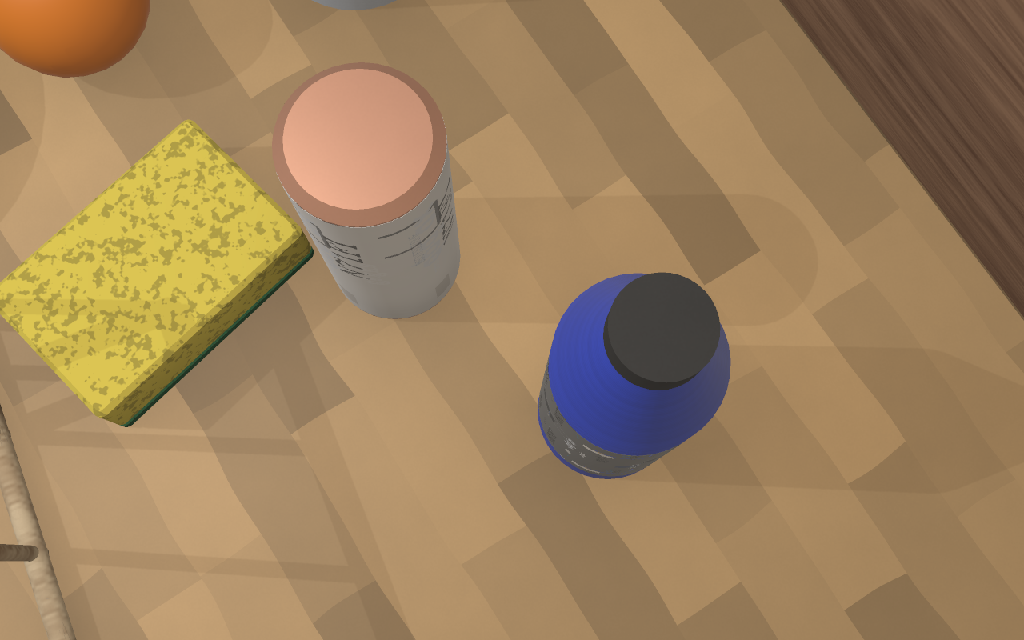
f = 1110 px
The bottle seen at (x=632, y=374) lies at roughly 29.4 centimeters from the camera.
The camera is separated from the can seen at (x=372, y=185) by 32.9 centimeters.
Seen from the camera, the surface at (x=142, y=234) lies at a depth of 43.0 centimeters.
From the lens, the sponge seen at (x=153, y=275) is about 42.6 centimeters away.
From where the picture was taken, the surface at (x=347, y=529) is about 43.9 centimeters away.
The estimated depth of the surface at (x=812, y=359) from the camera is 45.6 centimeters.
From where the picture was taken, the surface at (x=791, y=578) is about 43.7 centimeters away.
